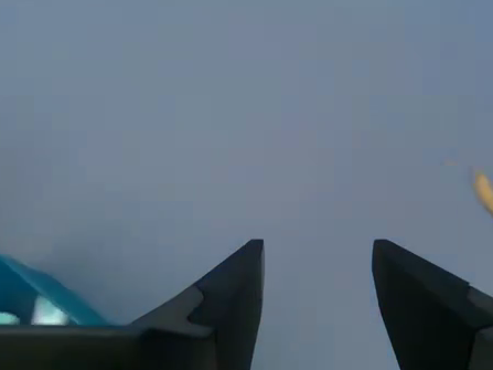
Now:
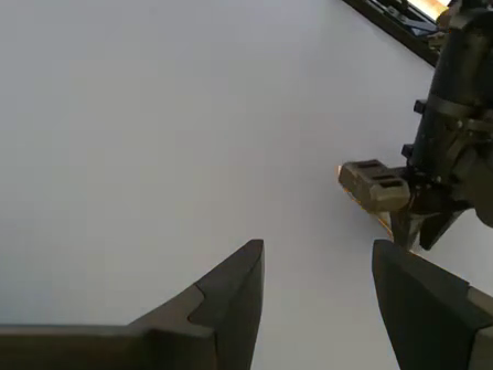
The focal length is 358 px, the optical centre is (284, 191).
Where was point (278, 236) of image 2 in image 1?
hidden
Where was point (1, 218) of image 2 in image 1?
[139, 212]
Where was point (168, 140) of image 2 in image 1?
[301, 132]
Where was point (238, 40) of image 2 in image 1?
[382, 3]
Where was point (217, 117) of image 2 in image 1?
[355, 106]
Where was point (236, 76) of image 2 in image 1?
[377, 53]
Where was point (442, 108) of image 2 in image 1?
moved
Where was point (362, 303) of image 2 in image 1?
out of view
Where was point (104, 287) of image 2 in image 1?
hidden
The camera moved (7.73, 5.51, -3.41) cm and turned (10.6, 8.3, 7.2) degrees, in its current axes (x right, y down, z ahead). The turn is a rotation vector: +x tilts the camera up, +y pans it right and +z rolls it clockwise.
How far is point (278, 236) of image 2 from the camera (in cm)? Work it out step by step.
Match in image 1: hidden, so can't triangulate
Depth by eye ≈ 32.6 cm
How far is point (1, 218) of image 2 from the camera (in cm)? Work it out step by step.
Match in image 1: (139, 212)
Lens distortion: small
Without the rotation = (139, 212) rotated by (-10.6, -8.3, -7.2) degrees = (77, 308)
Shift in y = 308 - 218 = 90 px
Pixels from centre = 308 - 191 = 117 px
Depth = (focal length * move down - pixels from centre * move ahead) / shift = (358 * 5.51 - 117 * (-3.41)) / 90 = (1972.58 - (-398.97)) / 90 = 2371.55 / 90 = 26.4 cm
